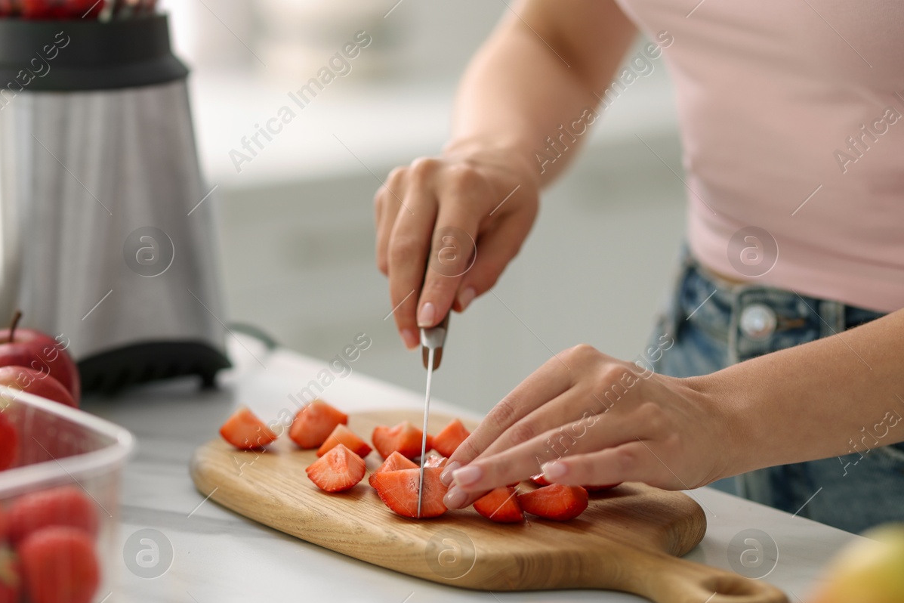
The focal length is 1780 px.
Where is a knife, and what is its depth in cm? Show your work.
Location: (430, 363)
Edge pixels: (418, 515), (448, 312)
Apparent span = sqrt((448 - 418)^2 + (515 - 312)^2) = 205 px
Real span: about 10.7 cm
Distance = focal length * real span / apparent span = 1780 * 10.7 / 205 = 92.9 cm
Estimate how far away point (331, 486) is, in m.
0.888
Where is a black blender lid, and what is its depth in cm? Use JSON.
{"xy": [60, 54], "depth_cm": 98.7}
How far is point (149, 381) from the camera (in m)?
1.068
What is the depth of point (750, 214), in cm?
103.3
